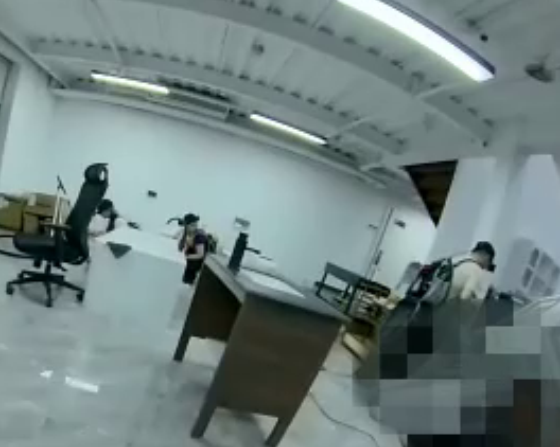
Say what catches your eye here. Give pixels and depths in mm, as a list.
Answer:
- brown desk (266,348): 1224 mm

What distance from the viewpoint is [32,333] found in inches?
53.49

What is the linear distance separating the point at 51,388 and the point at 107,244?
4.000 feet

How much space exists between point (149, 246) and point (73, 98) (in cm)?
378.5

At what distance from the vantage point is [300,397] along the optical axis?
1.319 m

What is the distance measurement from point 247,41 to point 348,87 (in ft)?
3.989

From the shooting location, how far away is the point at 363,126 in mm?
4791

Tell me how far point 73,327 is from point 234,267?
113.9 centimetres

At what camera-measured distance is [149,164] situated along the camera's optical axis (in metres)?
4.983

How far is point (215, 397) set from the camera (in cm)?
116.5

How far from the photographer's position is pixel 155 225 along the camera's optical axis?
5.002 m

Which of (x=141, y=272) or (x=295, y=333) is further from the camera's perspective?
(x=141, y=272)

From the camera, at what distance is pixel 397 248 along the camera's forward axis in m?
6.106

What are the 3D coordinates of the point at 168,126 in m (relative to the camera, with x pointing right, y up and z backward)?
(-1.647, 1.619, -5.073)

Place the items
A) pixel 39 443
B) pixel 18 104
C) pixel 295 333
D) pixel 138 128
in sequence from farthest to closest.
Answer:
pixel 138 128
pixel 18 104
pixel 295 333
pixel 39 443

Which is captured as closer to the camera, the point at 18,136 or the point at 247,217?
the point at 18,136

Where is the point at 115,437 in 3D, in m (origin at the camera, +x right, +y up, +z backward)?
(-0.589, -0.813, -0.925)

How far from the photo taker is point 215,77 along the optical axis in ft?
13.583
